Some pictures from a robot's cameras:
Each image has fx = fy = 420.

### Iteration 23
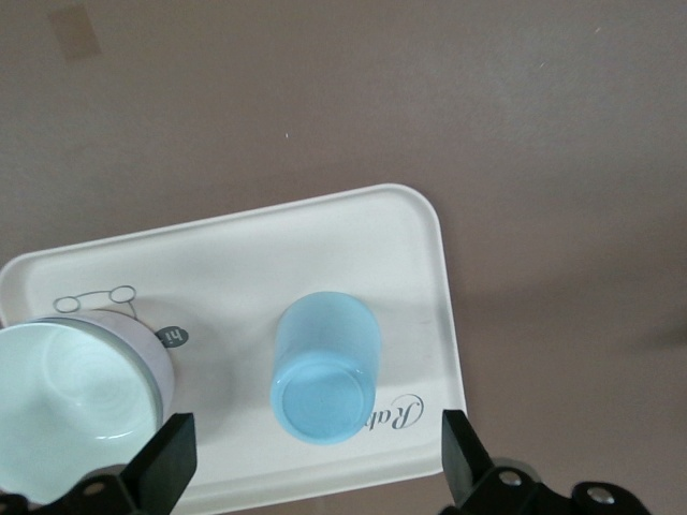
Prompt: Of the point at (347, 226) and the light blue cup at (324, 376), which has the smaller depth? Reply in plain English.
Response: Measured from the camera, the closer of the point at (347, 226) and the light blue cup at (324, 376) is the light blue cup at (324, 376).

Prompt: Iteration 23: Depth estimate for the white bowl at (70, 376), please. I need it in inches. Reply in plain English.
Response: Looking through the camera, the white bowl at (70, 376) is about 11.3 inches away.

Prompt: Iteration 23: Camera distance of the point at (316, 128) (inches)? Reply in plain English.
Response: In camera coordinates, the point at (316, 128) has a depth of 10.8 inches.


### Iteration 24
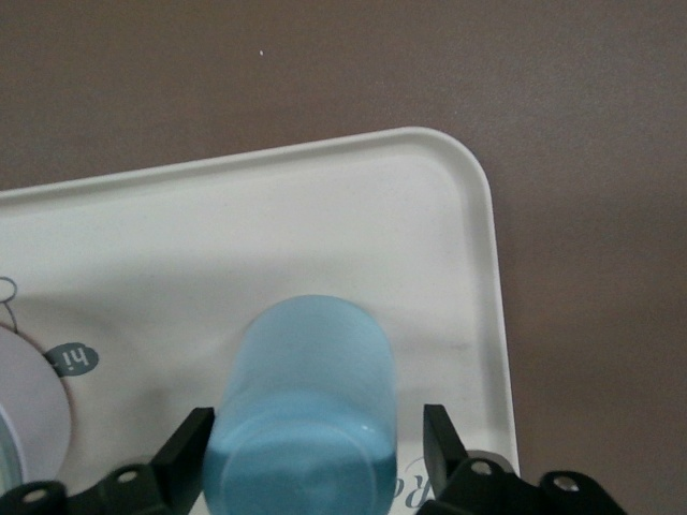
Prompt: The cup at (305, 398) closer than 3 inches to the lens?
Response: No

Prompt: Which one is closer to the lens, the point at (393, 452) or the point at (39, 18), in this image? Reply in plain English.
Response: Comparing the point at (393, 452) and the point at (39, 18), the smaller distance from the camera belongs to the point at (393, 452).


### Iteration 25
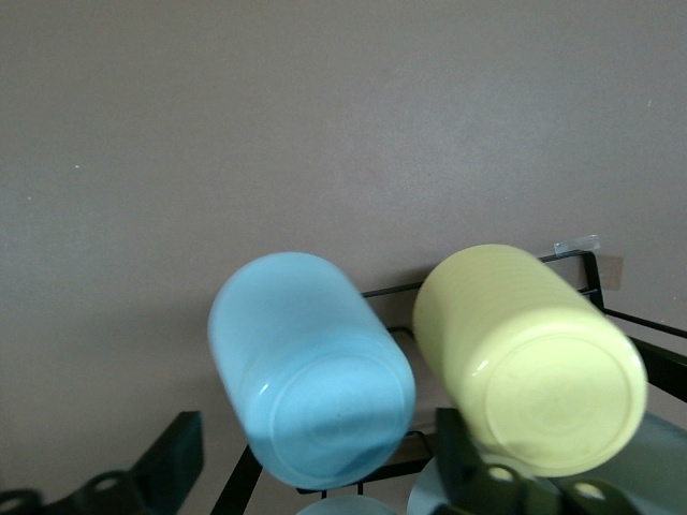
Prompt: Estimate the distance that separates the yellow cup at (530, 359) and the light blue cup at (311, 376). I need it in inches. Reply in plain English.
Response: The yellow cup at (530, 359) and the light blue cup at (311, 376) are 2.7 inches apart.


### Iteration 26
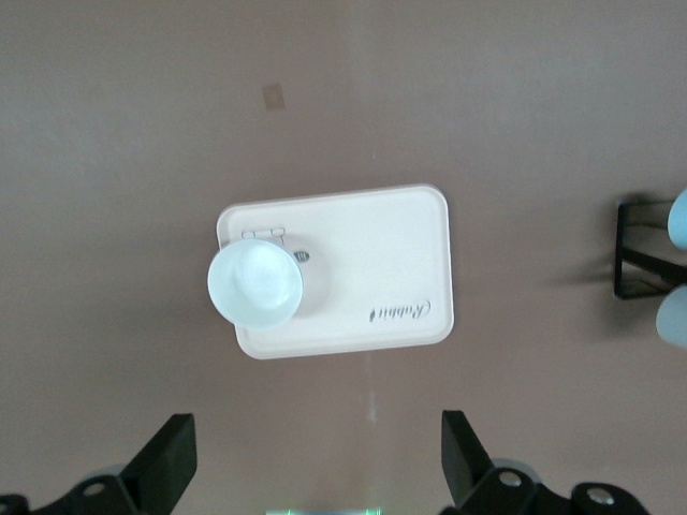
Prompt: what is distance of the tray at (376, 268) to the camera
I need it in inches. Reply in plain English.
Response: Seen from the camera, the tray at (376, 268) lies at a depth of 22.4 inches.


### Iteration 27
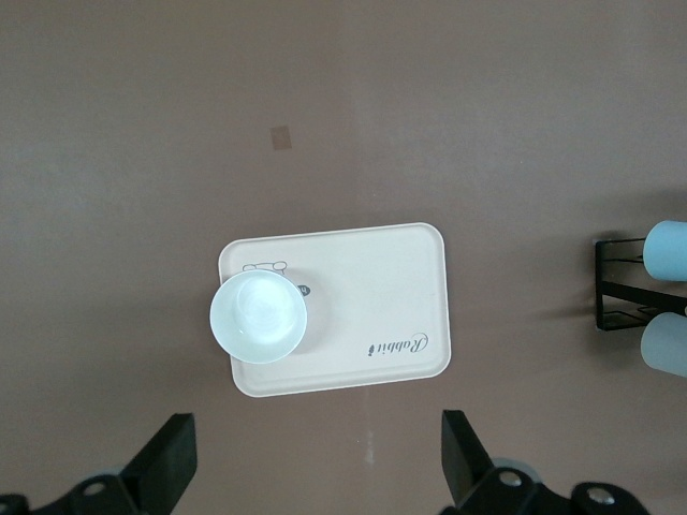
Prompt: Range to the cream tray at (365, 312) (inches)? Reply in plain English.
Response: The cream tray at (365, 312) is at a depth of 22.9 inches.

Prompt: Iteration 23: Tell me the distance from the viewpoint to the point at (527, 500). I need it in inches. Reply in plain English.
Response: The point at (527, 500) sits 3.8 inches from the camera.

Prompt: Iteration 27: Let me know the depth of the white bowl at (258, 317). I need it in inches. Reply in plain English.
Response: The picture puts the white bowl at (258, 317) at a depth of 21.9 inches.

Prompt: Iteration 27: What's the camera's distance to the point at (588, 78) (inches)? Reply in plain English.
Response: The depth of the point at (588, 78) is 22.4 inches.

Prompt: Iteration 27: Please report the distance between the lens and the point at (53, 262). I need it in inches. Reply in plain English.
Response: The point at (53, 262) has a depth from the camera of 21.6 inches.

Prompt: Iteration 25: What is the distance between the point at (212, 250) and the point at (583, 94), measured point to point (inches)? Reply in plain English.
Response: Measured point to point, the point at (212, 250) and the point at (583, 94) are 10.8 inches apart.

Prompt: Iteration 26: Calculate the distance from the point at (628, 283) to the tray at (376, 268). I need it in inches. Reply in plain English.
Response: The vector from the point at (628, 283) to the tray at (376, 268) has a length of 13.5 inches.

